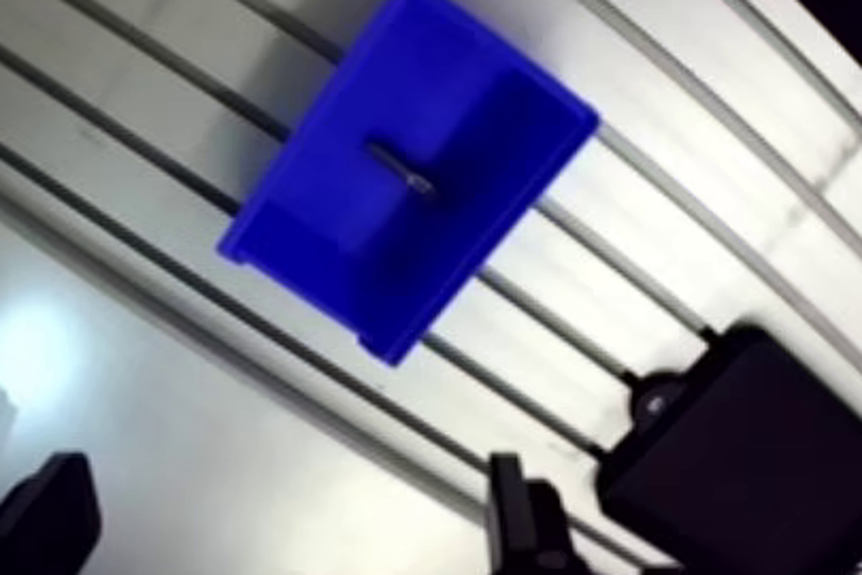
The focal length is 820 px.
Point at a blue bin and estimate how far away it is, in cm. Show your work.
Location: (437, 107)
Edge pixels: (311, 108), (494, 244)
Size in the image = sqrt((494 - 311)**2 + (244 - 108)**2) = 228 px
Physical size ~ 9.9 cm
Distance = focal length * physical size / size in the image = 820 * 9.9 / 228 = 35.6 cm
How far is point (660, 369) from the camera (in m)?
0.463
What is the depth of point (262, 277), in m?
0.443
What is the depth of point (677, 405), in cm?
46.0
